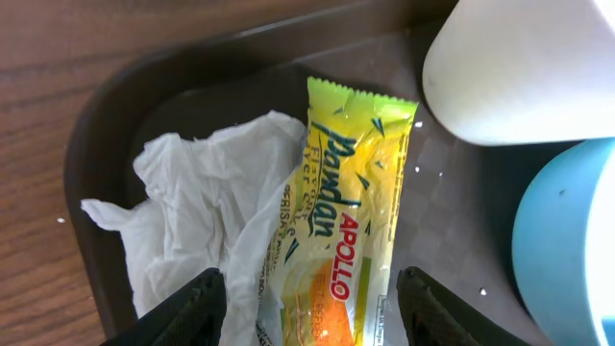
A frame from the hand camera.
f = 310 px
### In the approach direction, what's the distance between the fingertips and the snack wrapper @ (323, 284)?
6 millimeters

